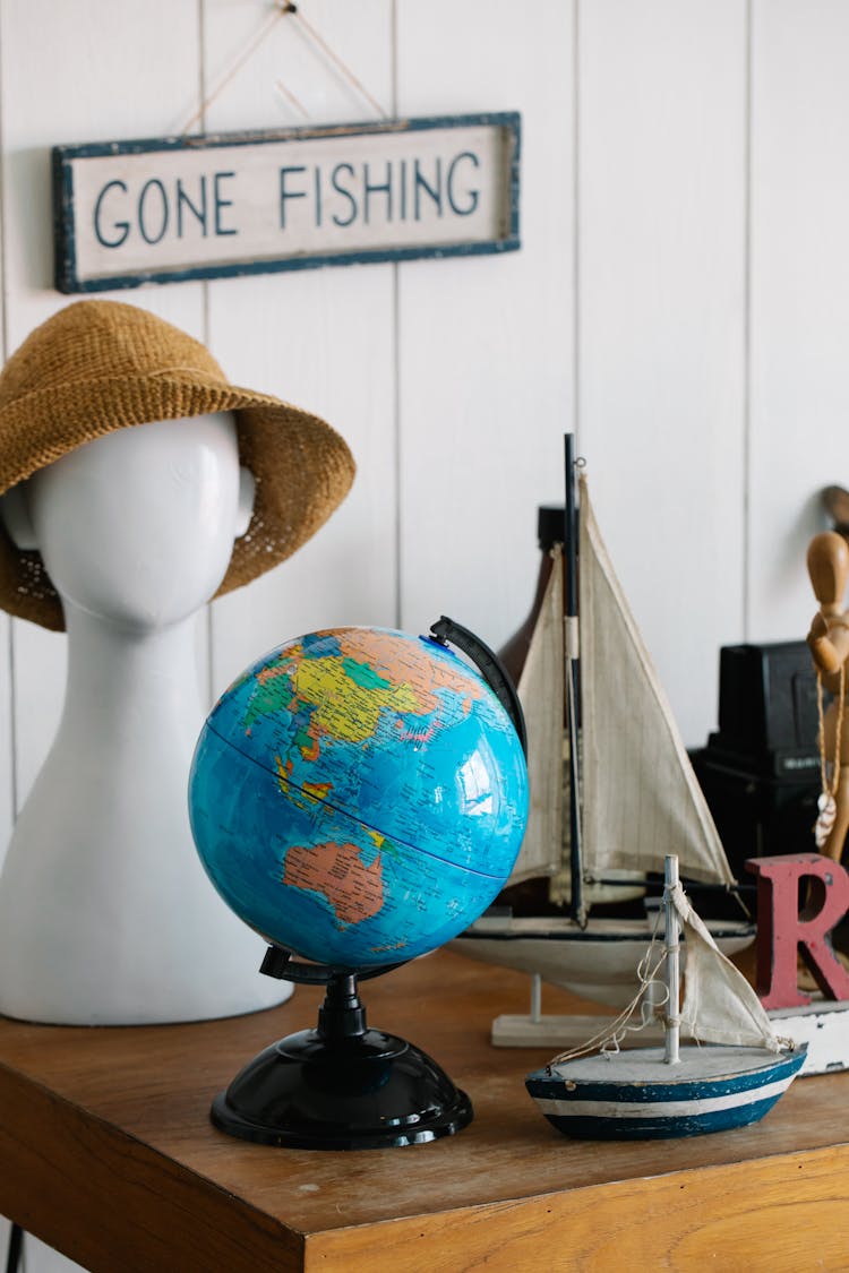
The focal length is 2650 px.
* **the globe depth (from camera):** 5 feet
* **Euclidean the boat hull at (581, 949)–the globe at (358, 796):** 1 foot
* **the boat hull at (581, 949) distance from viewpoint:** 6 feet
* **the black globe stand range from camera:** 5 feet
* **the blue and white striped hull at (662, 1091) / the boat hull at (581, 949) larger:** the boat hull
